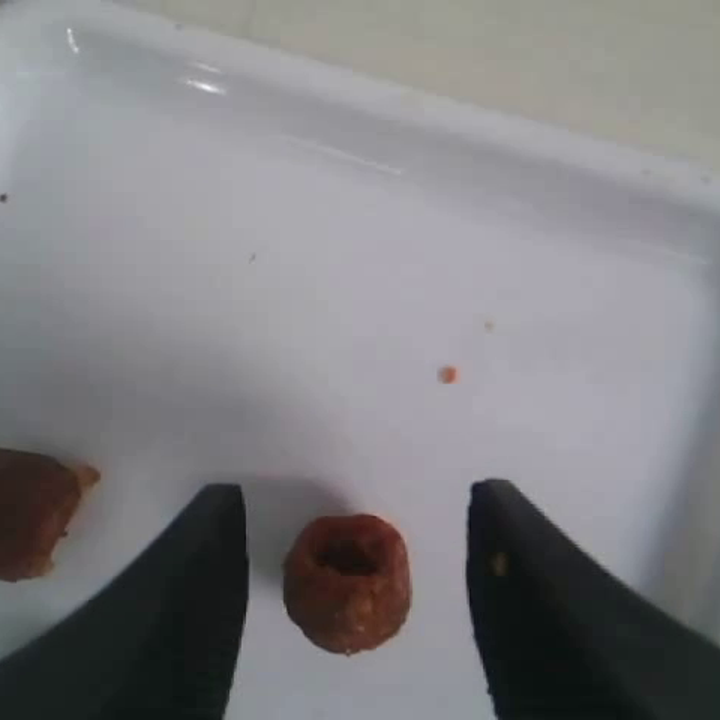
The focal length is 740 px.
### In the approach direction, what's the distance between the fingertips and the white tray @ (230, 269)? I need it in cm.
~5.4 cm

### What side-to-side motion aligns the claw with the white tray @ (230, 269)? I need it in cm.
left 2.7 cm

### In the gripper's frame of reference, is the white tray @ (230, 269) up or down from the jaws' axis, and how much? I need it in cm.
up 3.0 cm

